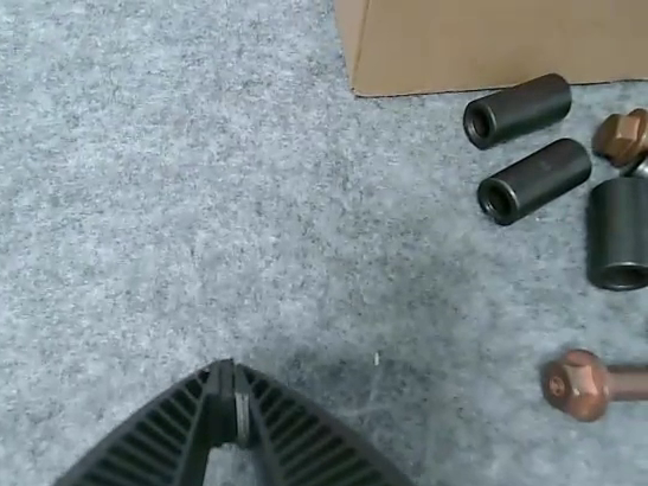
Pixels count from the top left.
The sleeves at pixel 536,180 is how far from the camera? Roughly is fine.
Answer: 7 inches
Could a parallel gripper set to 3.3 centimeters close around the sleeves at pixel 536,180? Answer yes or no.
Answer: yes
